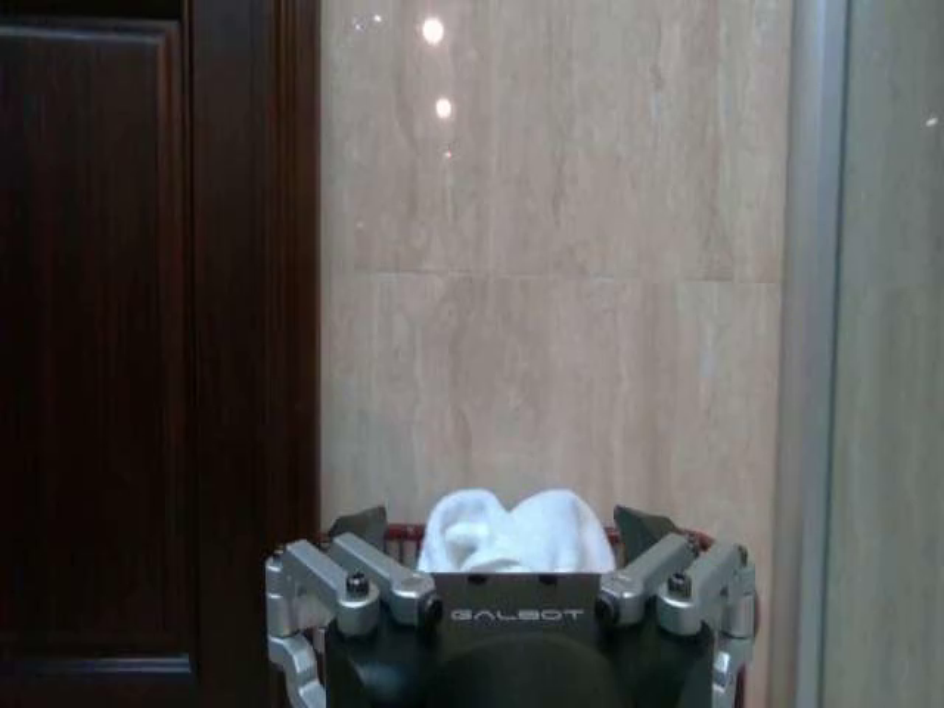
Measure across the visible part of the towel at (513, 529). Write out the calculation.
Real size ≈ 16.2 cm
Edge pixels: (427, 529), (604, 531)
Size in pixels = sqrt((604 - 427)^2 + (531 - 529)^2) = 177 px
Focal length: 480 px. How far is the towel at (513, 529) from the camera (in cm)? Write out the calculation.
Depth = focal length * real size / size in pixels = 480 * 16.2 / 177 = 43.9 cm
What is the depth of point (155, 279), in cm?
60.2
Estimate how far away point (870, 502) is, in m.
0.545
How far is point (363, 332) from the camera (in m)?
0.513
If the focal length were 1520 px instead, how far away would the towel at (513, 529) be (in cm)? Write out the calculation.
Depth = focal length * real size / size in pixels = 1520 * 16.2 / 177 = 139.1 cm
